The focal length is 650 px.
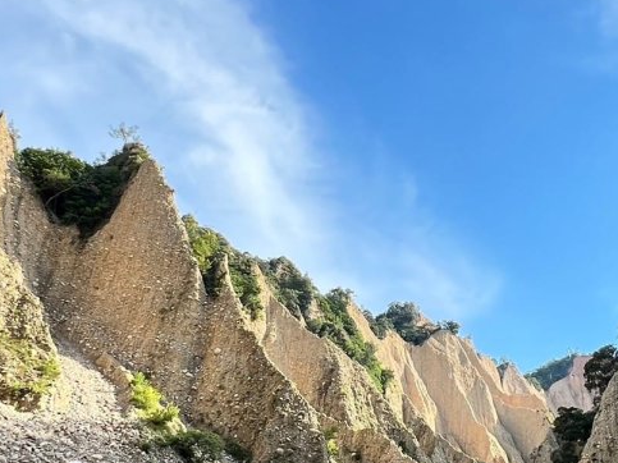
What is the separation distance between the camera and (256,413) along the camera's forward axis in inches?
931

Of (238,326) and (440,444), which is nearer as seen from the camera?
(238,326)

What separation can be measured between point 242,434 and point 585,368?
26.7m

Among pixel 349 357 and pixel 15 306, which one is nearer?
pixel 15 306

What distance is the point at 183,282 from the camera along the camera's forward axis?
26.9 metres

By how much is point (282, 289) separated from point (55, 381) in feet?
128

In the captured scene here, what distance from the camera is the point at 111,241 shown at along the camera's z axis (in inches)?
1118

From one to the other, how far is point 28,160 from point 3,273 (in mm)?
11790

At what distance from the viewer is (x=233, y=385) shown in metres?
24.3

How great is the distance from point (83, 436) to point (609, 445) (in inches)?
801

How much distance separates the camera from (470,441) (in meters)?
69.8

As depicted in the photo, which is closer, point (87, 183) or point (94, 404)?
point (94, 404)

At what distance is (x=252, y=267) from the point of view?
4136 centimetres

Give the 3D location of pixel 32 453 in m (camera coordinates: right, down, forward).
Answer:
(-5.82, 4.81, 15.16)

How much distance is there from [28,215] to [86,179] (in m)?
4.48

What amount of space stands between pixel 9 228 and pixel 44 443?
1214cm

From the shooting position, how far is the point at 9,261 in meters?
21.2

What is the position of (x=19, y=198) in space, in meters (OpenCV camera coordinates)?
(-10.91, -1.21, 27.72)

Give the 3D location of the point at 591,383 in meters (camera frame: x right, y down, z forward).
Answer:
(18.15, 9.76, 39.21)

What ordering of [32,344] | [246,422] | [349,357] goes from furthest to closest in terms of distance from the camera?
[349,357] → [246,422] → [32,344]

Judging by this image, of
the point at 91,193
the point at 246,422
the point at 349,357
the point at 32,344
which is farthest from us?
the point at 349,357

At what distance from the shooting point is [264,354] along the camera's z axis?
81.8 feet

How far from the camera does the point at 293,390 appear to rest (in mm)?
24334
